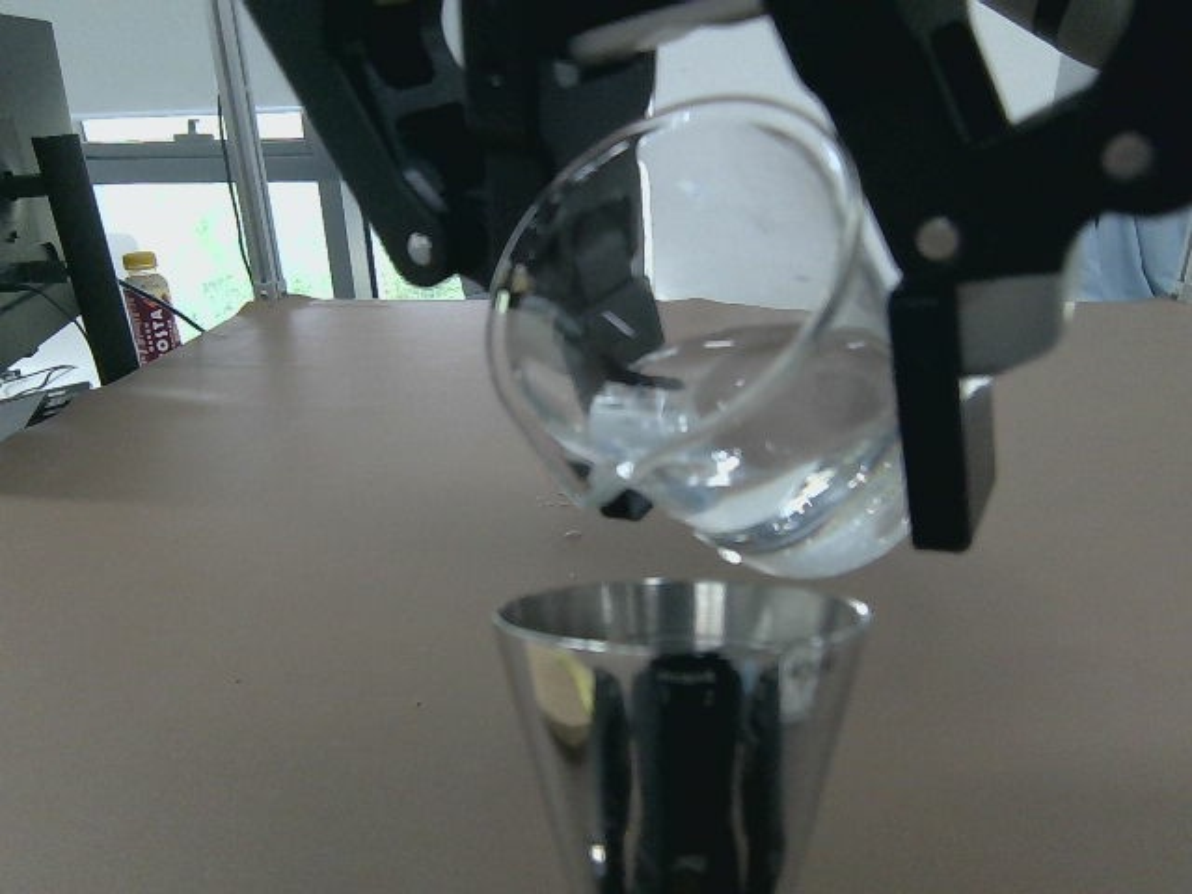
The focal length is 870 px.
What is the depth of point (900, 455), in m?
0.116
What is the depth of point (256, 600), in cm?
49.8
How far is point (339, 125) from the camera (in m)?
0.134
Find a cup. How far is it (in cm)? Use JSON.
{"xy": [680, 706], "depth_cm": 9.0}
